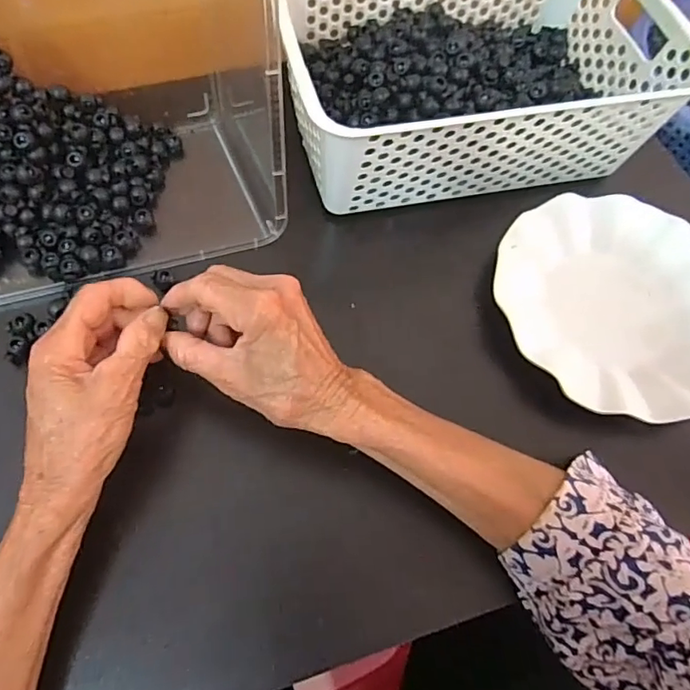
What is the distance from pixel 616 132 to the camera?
422 millimetres

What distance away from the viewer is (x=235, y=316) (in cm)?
29.1

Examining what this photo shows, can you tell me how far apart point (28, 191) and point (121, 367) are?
200 mm

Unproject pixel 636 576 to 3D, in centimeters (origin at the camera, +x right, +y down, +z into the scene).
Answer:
(14.7, 11.6, 30.0)

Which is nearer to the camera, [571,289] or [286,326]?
[286,326]

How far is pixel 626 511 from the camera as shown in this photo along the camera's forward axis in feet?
1.02

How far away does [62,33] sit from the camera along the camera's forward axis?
401 millimetres

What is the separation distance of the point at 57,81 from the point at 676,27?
0.52 meters

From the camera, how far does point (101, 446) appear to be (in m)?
0.27

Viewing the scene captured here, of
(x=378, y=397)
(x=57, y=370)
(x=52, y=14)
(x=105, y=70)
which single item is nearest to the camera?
(x=57, y=370)

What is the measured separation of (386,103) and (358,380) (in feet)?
0.77

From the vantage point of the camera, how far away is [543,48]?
19.72 inches

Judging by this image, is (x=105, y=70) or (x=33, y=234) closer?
(x=33, y=234)

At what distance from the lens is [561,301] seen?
435mm

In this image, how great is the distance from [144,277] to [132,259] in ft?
0.10

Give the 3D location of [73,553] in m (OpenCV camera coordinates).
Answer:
(-0.147, 0.111, 0.286)

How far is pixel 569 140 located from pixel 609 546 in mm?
291

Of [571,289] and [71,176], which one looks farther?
[571,289]

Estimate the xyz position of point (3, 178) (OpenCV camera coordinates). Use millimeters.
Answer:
(-258, -126, 368)

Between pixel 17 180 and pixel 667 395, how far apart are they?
494mm

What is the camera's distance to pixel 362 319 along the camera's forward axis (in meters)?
0.42

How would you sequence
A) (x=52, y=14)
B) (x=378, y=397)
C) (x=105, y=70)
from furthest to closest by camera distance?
1. (x=105, y=70)
2. (x=52, y=14)
3. (x=378, y=397)

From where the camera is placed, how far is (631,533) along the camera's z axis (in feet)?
1.00
